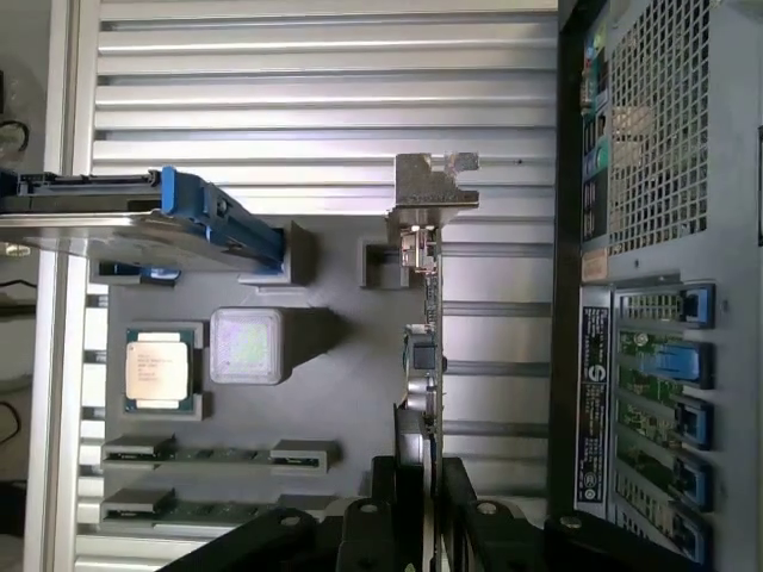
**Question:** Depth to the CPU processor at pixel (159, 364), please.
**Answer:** ~0.299 meters.

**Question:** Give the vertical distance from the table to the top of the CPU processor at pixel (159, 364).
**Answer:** ~0.025 meters.

